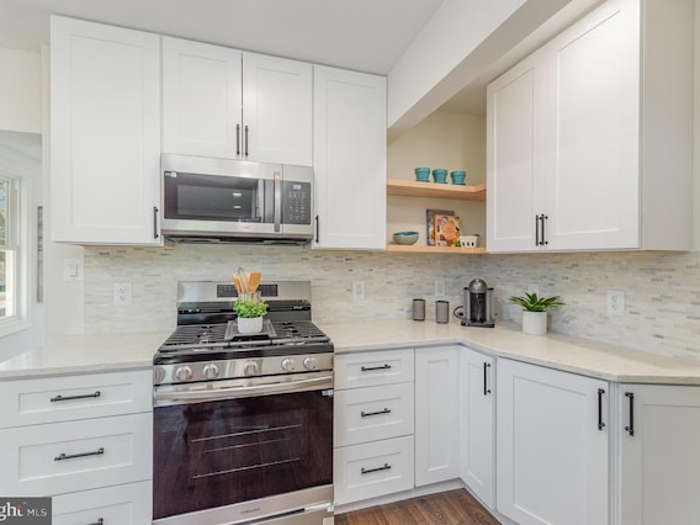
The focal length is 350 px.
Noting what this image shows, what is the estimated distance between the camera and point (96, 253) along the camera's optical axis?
202cm

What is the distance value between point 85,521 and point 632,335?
2.59m

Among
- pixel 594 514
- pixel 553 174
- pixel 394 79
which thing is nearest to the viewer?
pixel 594 514

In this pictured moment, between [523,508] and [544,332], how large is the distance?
91 centimetres

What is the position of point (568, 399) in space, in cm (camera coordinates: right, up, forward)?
(91, -57, 141)

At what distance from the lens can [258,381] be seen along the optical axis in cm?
158

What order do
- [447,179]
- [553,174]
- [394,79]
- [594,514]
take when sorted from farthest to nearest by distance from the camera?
1. [447,179]
2. [394,79]
3. [553,174]
4. [594,514]

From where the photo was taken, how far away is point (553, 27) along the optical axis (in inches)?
66.1

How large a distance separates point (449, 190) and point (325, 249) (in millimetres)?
937

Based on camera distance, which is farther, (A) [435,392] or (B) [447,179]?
(B) [447,179]

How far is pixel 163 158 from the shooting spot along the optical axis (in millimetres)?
1784

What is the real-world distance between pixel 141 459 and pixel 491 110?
2632 millimetres

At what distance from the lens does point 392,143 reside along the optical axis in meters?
2.53

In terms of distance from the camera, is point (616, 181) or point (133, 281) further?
point (133, 281)

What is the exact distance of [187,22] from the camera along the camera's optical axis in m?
1.73

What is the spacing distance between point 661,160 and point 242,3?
1942mm

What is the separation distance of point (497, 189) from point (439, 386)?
1.25m

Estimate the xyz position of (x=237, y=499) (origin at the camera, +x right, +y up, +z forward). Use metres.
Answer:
(-0.50, -1.06, 1.56)

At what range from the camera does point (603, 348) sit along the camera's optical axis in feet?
5.52

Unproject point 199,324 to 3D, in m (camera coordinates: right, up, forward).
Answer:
(-0.88, -0.36, 2.05)

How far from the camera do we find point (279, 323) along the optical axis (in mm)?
2131

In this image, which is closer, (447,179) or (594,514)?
(594,514)

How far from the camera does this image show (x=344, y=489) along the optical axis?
5.87ft
